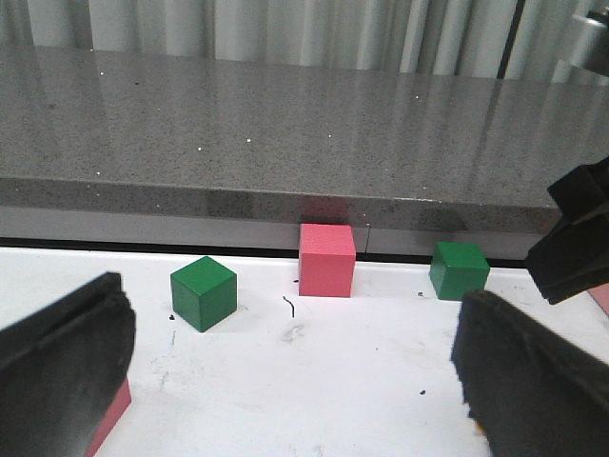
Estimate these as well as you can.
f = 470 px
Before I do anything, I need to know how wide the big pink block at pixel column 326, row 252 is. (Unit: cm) Probably around 5.9 cm.
